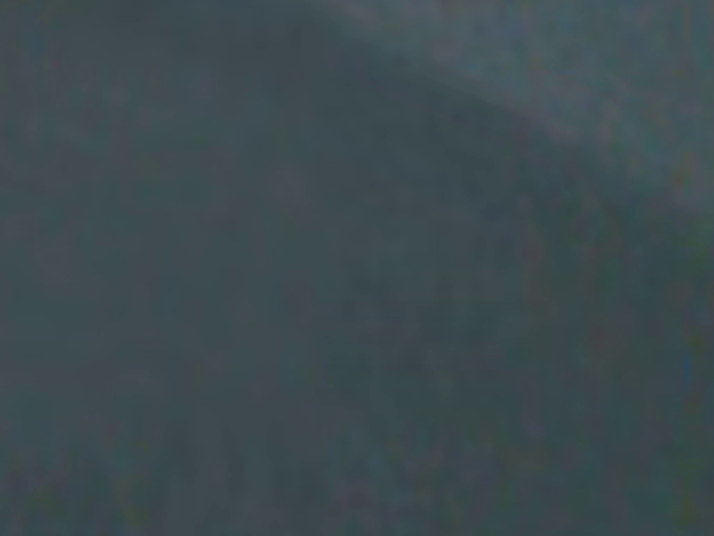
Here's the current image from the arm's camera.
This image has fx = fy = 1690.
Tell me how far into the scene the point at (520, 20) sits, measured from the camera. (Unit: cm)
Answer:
approx. 34.1 cm
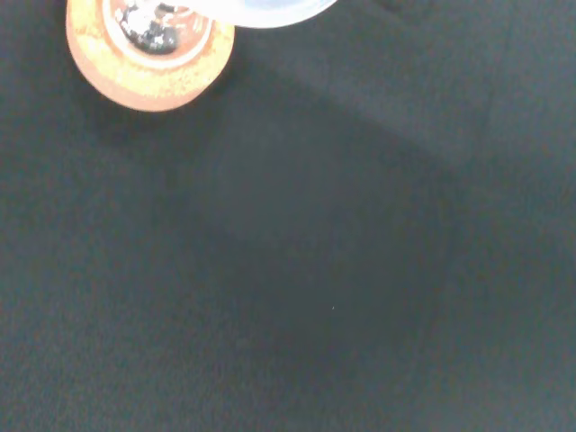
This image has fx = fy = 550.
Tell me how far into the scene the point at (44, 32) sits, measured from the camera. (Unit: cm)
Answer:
approx. 27.0 cm
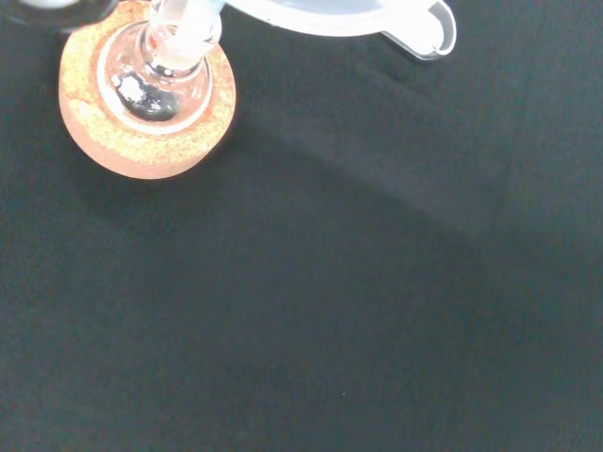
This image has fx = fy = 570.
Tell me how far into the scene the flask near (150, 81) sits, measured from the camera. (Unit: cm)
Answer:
approx. 24.5 cm
